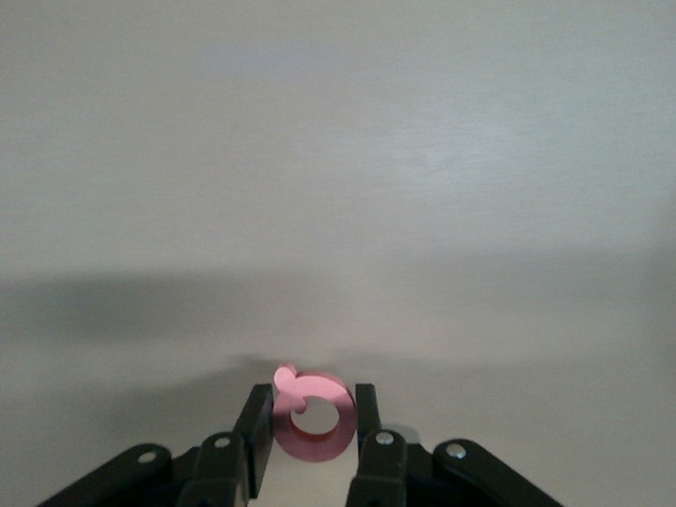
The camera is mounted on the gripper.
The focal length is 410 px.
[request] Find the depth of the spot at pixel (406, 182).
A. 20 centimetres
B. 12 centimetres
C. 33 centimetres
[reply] A.
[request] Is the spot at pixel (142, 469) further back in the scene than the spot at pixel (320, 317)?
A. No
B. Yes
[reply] A.
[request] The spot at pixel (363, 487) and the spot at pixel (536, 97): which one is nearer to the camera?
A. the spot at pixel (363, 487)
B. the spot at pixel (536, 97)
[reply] A.
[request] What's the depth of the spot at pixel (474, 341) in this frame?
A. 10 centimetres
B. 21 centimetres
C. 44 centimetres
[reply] B.
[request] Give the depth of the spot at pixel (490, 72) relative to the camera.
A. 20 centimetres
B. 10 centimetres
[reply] A.
